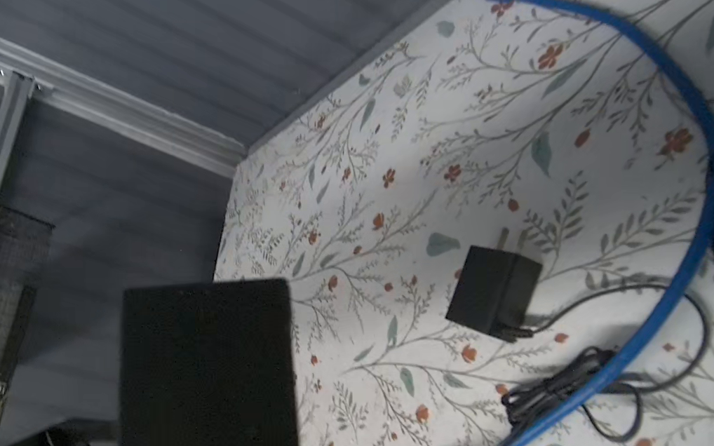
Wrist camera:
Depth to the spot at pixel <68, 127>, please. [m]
Around 0.679 m.

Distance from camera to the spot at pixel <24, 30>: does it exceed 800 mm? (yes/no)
no

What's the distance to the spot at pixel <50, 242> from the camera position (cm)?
Roughly 62.7 cm from the viewpoint.

